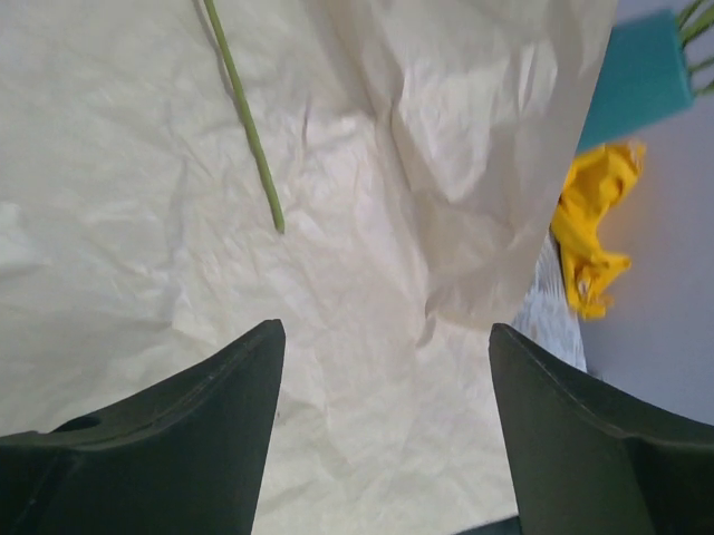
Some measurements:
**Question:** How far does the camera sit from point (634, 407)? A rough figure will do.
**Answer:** around 3 inches

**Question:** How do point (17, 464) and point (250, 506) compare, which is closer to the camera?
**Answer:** point (17, 464)

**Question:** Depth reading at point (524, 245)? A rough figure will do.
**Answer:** around 13 inches

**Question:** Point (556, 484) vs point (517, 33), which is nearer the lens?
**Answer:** point (556, 484)

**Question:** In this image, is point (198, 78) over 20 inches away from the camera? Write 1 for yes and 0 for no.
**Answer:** 0

